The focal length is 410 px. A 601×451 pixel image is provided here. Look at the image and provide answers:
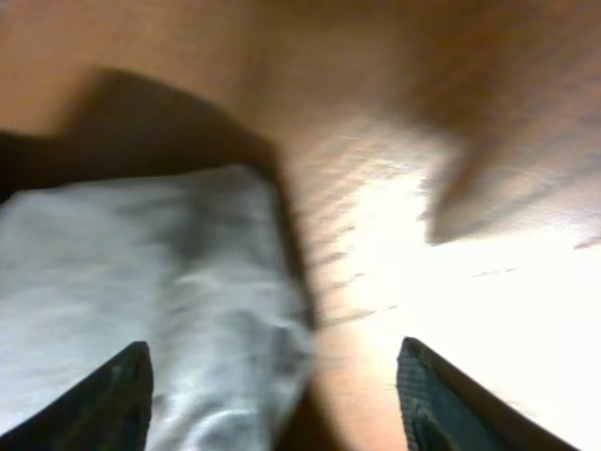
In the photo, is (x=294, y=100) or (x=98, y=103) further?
(x=98, y=103)

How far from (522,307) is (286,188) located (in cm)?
7.5

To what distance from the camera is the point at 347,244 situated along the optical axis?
126mm

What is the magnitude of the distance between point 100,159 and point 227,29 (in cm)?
7.0

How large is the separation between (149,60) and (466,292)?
4.54 inches

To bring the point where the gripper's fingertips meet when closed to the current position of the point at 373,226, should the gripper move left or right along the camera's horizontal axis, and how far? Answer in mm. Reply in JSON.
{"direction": "right", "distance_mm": 28}

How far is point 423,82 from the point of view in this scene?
98 mm

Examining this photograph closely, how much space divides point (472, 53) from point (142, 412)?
0.107m

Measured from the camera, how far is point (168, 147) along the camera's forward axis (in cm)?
13.0

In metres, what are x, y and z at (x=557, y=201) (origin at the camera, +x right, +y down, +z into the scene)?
(0.061, -0.006, 0.101)

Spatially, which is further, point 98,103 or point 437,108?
point 98,103

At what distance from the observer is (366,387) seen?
152 millimetres

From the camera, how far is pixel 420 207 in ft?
0.370

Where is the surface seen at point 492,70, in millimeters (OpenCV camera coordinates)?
(42, -34, 92)

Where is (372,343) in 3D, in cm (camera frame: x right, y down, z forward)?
(2.4, 4.0, 14.1)

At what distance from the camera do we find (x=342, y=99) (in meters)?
0.106

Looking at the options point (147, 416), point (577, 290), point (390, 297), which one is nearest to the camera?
point (147, 416)

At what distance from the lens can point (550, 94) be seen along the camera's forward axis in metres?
0.091

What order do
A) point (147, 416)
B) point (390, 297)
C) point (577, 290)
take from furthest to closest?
point (390, 297) → point (577, 290) → point (147, 416)

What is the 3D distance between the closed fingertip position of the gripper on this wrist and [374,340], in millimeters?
56

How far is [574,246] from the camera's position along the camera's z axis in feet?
0.343

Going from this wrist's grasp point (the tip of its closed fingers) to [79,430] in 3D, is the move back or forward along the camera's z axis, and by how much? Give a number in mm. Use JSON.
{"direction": "back", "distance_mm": 36}

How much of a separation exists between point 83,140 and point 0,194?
0.064 m

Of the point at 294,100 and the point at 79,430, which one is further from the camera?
the point at 294,100

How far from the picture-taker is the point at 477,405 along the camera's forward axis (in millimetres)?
65

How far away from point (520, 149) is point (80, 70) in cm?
13.1

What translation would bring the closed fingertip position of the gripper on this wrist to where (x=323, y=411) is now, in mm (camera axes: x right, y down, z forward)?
(16, 42, 72)
